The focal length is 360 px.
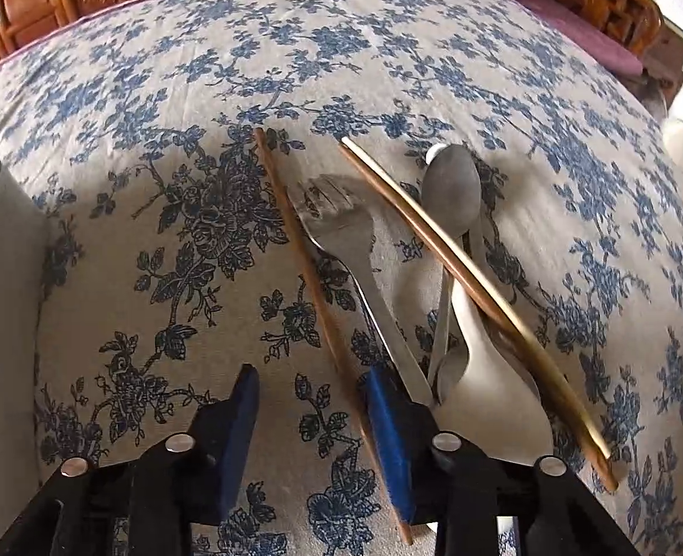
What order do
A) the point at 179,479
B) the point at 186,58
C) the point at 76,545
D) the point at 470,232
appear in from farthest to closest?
the point at 186,58 > the point at 470,232 > the point at 179,479 > the point at 76,545

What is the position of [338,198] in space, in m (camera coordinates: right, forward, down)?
(-0.001, 0.166, -0.037)

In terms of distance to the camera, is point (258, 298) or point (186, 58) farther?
point (186, 58)

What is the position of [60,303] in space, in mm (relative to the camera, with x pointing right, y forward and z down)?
(-135, 136, 12)

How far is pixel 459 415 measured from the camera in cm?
10.6

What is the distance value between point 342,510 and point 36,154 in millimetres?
300

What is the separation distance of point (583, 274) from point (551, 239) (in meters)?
0.026

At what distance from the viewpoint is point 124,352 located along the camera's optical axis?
128 millimetres

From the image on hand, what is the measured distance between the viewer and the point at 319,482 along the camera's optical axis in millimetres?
111

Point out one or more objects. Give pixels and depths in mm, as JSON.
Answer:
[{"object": "metal fork", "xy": [350, 260], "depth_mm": 147}, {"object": "dark wooden chopstick", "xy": [309, 284], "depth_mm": 148}, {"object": "metal spoon", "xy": [450, 190], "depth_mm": 157}, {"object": "white rice spoon", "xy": [491, 390], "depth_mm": 108}, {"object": "lighter chopstick", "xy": [468, 284], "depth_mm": 142}]

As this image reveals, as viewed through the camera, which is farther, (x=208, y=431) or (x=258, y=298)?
(x=258, y=298)

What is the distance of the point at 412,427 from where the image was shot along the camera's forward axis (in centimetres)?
8.5

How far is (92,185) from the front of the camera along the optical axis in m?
0.171

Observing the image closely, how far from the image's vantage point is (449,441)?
7.7 centimetres

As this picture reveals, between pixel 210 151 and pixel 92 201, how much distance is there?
7.4cm

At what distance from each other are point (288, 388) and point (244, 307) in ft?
0.123

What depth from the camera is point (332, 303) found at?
144 mm

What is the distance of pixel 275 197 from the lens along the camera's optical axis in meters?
0.169
